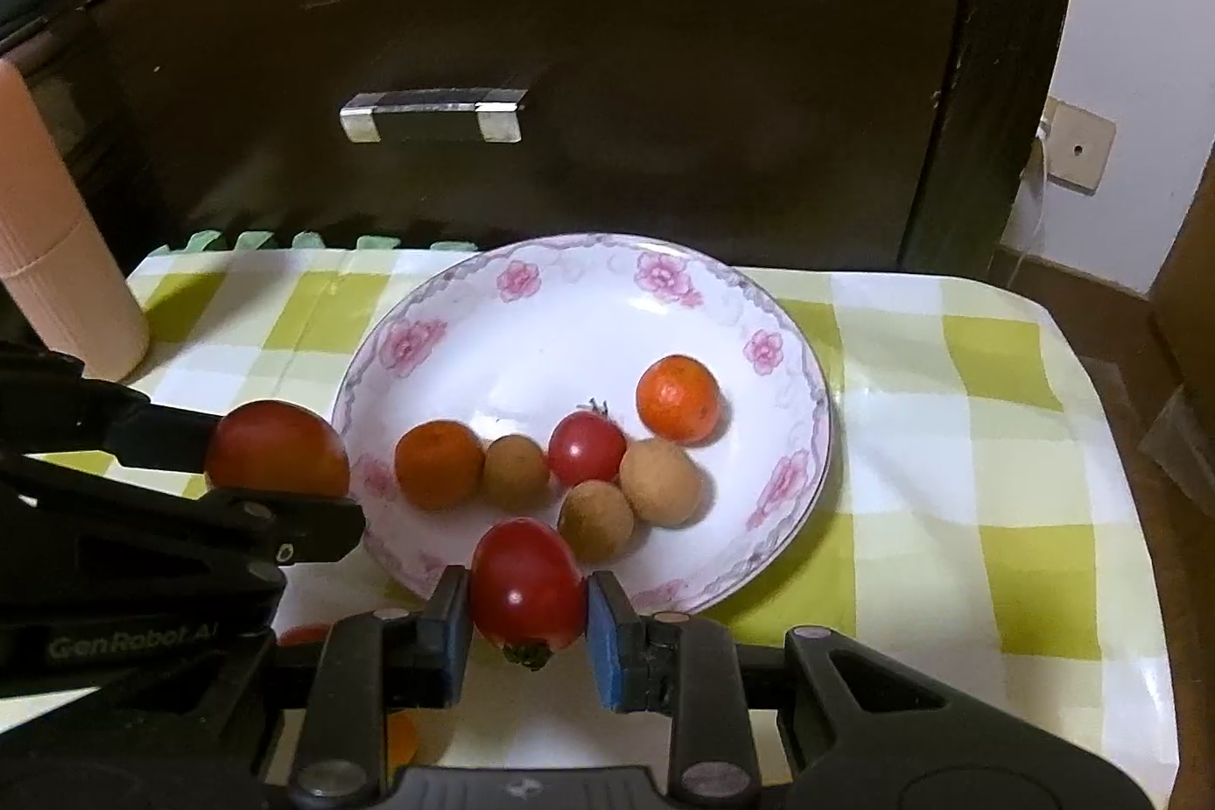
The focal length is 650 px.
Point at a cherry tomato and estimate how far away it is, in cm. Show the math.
Location: (586, 447)
Endpoints: (547, 449), (626, 449)
Size in pixels = 626 − 547 = 79 px
Physical size ≈ 2.8 cm
Distance = focal length × physical size / size in pixels = 650 × 2.8 / 79 = 23.0 cm
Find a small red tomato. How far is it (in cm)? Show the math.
Location: (526, 584)
Endpoints: (483, 537), (568, 645)
Size in pixels = √((568 − 483)² + (645 − 537)²) = 137 px
Physical size ≈ 3.0 cm
Distance = focal length × physical size / size in pixels = 650 × 3.0 / 137 = 14.2 cm
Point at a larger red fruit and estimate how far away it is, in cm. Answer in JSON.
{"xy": [277, 447], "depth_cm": 16.8}
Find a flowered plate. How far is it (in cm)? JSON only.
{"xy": [588, 291], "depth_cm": 28.7}
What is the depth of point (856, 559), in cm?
21.1
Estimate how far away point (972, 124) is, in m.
0.20
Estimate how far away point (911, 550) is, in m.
0.21
